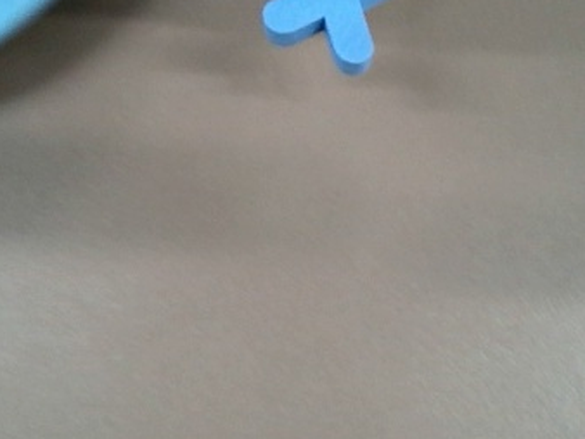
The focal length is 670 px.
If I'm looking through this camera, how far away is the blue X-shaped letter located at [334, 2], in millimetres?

143 mm

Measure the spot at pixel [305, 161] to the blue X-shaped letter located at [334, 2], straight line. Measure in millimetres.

58 mm

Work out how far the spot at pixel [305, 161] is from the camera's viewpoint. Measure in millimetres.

192 mm

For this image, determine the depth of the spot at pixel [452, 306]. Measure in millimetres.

187 mm

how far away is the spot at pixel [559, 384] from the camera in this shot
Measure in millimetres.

185 mm

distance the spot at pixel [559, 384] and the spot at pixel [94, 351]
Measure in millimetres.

128 mm

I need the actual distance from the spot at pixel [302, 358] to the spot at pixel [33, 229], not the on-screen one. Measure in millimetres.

83 mm

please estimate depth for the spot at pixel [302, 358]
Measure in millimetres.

186 mm

